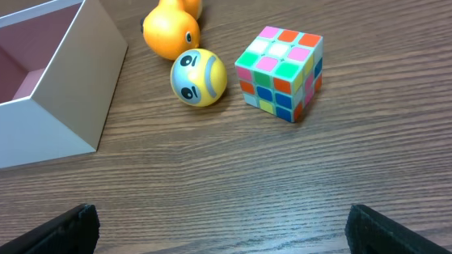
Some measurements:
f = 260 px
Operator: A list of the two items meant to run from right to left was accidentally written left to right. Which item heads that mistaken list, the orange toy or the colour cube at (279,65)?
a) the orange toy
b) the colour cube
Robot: a
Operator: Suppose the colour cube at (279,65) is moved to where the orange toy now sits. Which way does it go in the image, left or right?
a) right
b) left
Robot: b
